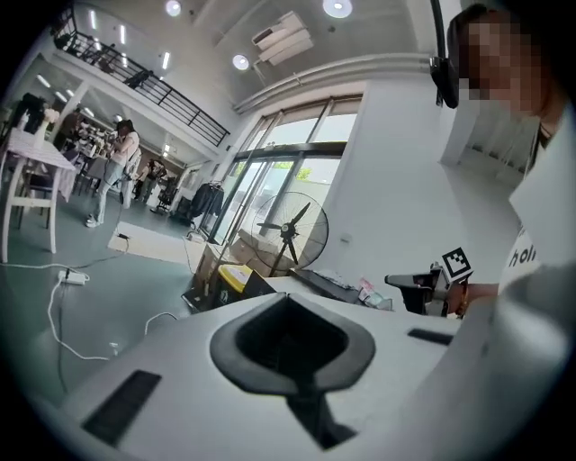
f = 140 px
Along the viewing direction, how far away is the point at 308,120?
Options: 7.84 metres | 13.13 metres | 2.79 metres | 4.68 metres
2.79 metres
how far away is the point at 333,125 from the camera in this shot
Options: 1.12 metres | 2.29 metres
2.29 metres
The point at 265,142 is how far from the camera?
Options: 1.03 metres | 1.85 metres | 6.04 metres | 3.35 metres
3.35 metres
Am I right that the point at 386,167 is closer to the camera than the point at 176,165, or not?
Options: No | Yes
Yes
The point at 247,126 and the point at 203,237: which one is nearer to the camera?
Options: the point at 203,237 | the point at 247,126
the point at 203,237
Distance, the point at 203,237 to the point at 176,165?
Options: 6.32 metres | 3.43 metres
3.43 metres
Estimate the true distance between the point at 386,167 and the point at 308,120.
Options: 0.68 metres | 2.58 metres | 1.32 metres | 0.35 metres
2.58 metres
